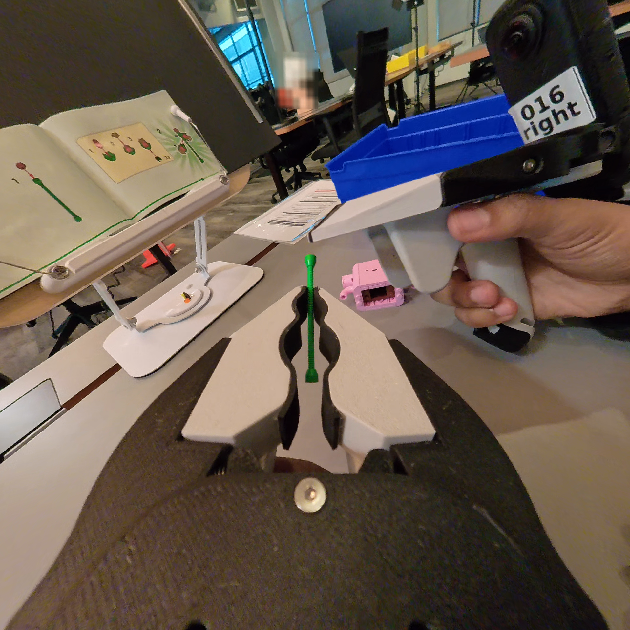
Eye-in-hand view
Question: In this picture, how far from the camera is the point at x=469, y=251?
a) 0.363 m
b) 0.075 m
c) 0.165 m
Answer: c

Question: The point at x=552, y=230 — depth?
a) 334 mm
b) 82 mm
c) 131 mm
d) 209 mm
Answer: c

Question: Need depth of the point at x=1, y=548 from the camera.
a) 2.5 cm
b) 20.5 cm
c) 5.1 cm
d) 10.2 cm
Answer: b

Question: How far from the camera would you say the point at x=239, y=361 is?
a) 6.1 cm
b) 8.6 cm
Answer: b

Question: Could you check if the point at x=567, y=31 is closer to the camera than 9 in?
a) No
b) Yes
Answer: b

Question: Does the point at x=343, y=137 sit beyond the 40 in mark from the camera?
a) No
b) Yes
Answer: b

